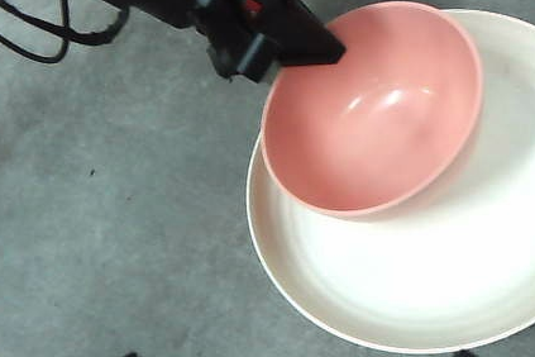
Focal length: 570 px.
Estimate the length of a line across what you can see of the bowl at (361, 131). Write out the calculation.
Actual span ≈ 11.9 cm
Edges: (288, 192), (460, 25)
Apparent span = √((460 - 288)² + (192 - 25)²) = 240 px
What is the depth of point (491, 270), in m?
0.301
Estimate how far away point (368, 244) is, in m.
0.328
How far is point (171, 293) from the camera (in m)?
0.364
